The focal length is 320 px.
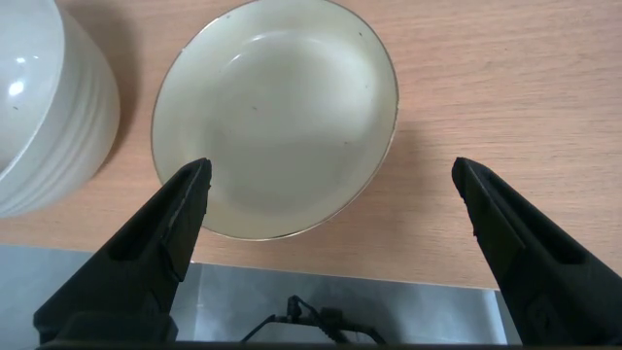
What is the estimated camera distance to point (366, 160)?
182mm

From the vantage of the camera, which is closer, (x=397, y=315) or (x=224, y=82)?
(x=224, y=82)

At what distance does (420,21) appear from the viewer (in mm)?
208

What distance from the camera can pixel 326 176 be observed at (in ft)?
0.624

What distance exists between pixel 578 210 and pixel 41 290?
0.731m

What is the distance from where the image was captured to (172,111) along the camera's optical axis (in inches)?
7.88

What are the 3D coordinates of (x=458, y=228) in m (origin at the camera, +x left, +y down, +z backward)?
(-0.076, 0.027, -0.164)

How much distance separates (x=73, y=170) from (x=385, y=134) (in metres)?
0.175

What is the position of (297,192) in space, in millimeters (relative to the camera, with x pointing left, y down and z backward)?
(7, 10, -191)

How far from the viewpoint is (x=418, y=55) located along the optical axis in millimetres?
200

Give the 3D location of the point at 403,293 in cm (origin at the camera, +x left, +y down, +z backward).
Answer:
(-24.8, 31.3, -85.2)

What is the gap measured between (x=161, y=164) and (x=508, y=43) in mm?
215

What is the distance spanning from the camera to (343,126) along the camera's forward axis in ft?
0.648

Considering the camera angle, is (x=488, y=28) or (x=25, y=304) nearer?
(x=488, y=28)

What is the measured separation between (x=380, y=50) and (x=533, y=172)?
10.2cm

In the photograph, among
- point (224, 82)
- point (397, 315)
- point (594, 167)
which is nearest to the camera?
point (594, 167)

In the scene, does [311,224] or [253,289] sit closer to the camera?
[311,224]

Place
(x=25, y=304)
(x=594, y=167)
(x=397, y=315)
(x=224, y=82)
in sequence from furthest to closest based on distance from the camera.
1. (x=397, y=315)
2. (x=25, y=304)
3. (x=224, y=82)
4. (x=594, y=167)

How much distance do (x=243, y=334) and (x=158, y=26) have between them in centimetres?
92.5

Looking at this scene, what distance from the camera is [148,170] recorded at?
0.226m

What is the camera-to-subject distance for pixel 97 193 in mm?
231

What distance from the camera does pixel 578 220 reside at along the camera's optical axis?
15.2cm

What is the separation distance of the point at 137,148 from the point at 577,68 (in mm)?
281
